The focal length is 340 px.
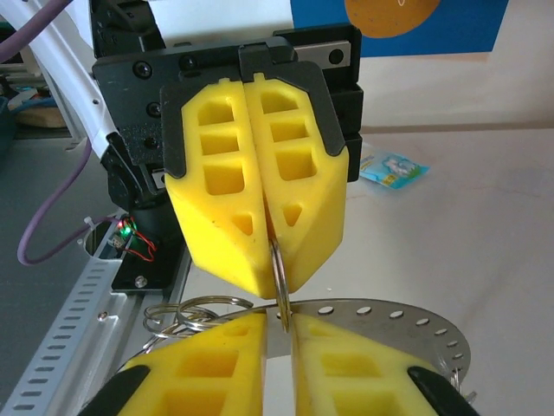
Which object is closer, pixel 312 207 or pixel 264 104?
pixel 312 207

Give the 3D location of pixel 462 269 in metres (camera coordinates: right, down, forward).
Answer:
(0.214, 0.070, 0.386)

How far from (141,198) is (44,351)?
0.18 metres

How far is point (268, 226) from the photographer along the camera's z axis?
8.5cm

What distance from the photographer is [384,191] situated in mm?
505

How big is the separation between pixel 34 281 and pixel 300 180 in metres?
0.44

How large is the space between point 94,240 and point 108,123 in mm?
185

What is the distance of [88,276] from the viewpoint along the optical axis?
1.325 feet

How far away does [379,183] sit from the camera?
1.680 ft

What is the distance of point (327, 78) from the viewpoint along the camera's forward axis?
0.455ft

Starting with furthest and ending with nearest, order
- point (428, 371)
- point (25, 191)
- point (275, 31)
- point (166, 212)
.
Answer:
point (25, 191)
point (166, 212)
point (275, 31)
point (428, 371)

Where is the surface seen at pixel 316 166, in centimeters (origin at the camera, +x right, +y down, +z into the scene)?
(1.1, -1.1, 9.1)

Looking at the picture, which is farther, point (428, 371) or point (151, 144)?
point (151, 144)

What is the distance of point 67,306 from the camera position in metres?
0.37

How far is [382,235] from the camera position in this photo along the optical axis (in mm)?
435

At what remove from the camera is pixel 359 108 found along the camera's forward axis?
14.3cm

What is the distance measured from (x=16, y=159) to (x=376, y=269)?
0.67 m
